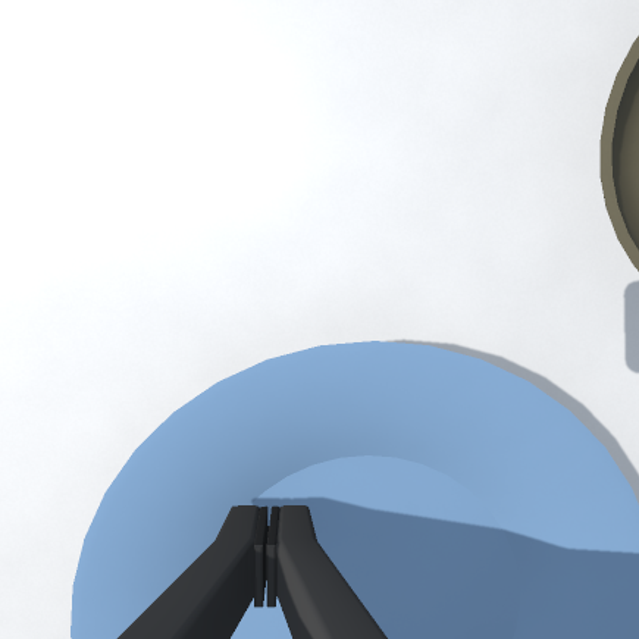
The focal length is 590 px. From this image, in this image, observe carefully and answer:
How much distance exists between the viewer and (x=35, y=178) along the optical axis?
0.527 ft

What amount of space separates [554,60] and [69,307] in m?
0.151

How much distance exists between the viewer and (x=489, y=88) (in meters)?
0.160

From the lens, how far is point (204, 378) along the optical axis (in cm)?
17.3

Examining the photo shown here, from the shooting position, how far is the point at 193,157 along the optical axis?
16.1 centimetres

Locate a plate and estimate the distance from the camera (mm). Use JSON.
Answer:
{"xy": [404, 513], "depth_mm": 178}

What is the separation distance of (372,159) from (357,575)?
121 millimetres

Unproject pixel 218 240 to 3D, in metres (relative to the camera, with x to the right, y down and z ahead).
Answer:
(-0.028, -0.022, 0.165)

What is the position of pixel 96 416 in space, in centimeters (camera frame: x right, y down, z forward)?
(-6.5, 2.8, 17.4)

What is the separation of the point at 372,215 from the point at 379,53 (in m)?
0.044

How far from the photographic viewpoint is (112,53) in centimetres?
15.5

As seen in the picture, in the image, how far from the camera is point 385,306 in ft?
0.560

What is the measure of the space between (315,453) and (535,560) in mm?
73

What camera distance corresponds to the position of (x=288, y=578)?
0.459ft

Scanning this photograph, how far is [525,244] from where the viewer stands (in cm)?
16.9
